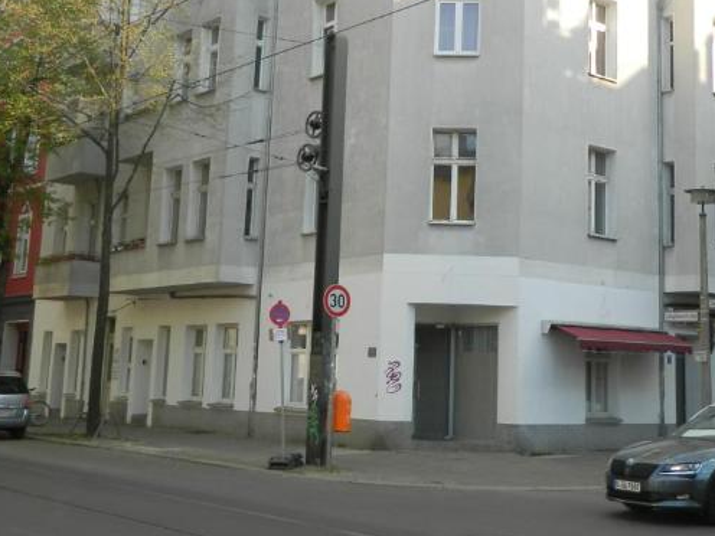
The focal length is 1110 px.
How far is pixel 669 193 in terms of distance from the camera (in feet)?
90.7

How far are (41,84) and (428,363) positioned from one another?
1231cm

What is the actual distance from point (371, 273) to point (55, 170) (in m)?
16.1

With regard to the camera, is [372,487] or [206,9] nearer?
[372,487]

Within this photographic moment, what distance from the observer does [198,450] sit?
81.5ft

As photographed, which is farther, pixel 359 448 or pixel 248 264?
pixel 248 264

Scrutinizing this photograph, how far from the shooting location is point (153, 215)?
3280cm

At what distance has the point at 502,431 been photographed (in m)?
24.3

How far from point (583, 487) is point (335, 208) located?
6.95m

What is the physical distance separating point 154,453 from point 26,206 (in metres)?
17.1

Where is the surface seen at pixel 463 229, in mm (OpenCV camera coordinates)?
(2370, -860, 24802)

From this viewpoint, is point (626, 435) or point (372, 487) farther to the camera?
point (626, 435)

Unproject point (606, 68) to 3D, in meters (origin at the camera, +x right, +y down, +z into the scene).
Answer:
(6.14, -4.92, 26.87)

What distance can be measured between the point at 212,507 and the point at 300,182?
14551 mm

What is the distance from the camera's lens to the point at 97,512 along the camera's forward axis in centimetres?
1362

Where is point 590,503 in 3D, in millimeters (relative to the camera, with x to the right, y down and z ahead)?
(3412, 3430, 16432)

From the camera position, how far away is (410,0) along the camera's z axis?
83.7 feet

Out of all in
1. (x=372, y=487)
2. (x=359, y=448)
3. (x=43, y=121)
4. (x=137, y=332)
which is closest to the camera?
(x=372, y=487)

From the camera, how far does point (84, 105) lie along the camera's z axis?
28.6 metres

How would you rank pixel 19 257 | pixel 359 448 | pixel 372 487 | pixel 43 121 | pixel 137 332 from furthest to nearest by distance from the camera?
1. pixel 19 257
2. pixel 137 332
3. pixel 43 121
4. pixel 359 448
5. pixel 372 487

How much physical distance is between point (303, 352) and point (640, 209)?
889 cm

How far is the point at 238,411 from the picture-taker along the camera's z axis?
95.2 ft

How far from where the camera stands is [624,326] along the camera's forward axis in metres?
26.3
